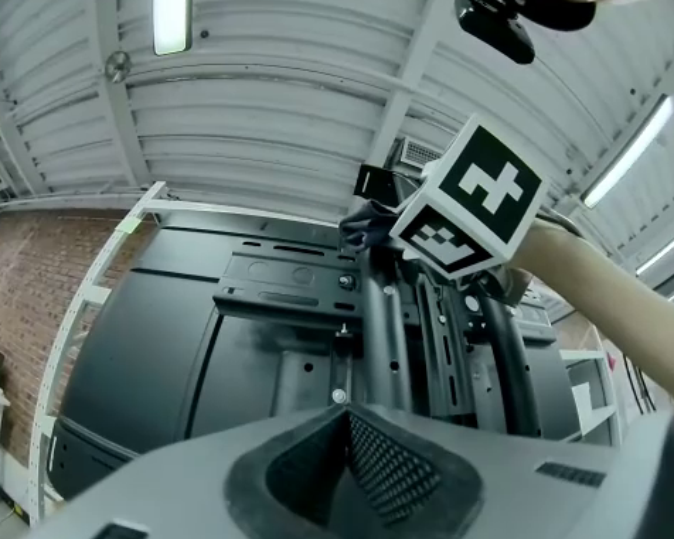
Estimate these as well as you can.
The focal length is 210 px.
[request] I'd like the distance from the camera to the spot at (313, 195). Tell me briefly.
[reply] About 188.2 centimeters from the camera.
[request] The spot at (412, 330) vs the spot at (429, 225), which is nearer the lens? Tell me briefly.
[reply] The spot at (429, 225) is nearer.
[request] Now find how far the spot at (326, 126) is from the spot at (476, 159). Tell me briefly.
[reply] approx 166.2 centimeters
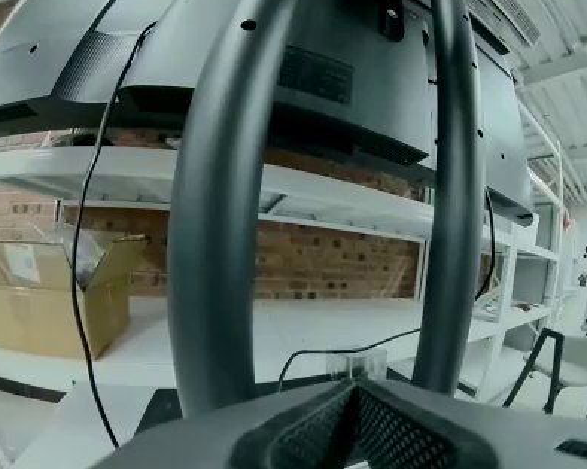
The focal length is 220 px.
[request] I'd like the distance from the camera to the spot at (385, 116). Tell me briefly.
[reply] About 22.7 centimeters from the camera.
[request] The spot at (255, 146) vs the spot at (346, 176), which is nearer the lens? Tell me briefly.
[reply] The spot at (255, 146) is nearer.
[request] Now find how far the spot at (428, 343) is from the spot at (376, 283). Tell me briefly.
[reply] approx 119.3 centimeters
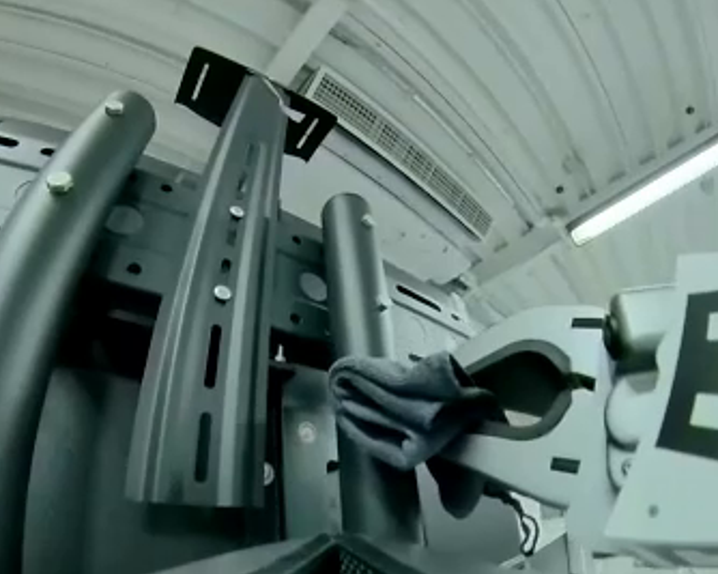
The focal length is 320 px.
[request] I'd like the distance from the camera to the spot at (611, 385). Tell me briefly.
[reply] About 10.5 centimeters from the camera.
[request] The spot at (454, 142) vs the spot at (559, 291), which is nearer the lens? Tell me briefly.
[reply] The spot at (454, 142) is nearer.
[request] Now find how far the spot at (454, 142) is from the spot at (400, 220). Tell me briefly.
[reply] approx 51.3 centimeters
